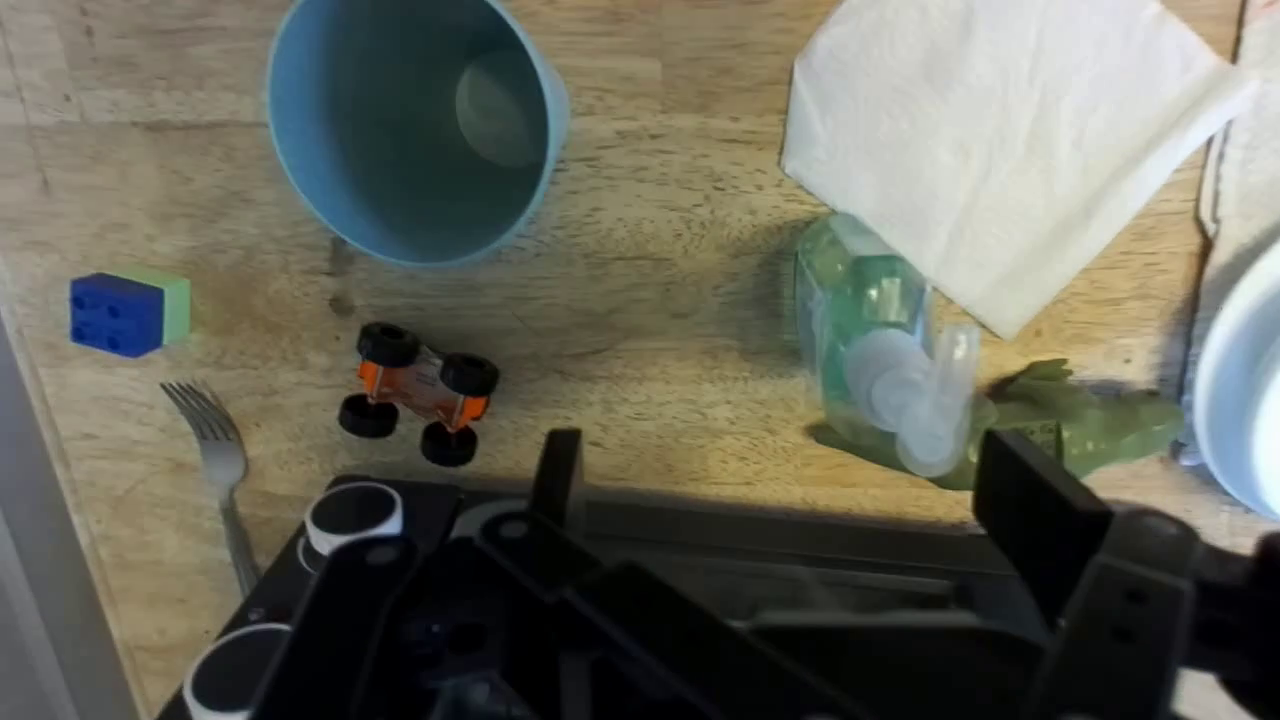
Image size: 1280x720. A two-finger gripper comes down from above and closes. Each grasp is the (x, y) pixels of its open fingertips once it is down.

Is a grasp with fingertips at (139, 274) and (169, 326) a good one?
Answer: No

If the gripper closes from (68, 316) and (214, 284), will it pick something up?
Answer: Yes

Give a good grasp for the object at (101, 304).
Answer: [[136, 371], [148, 231]]

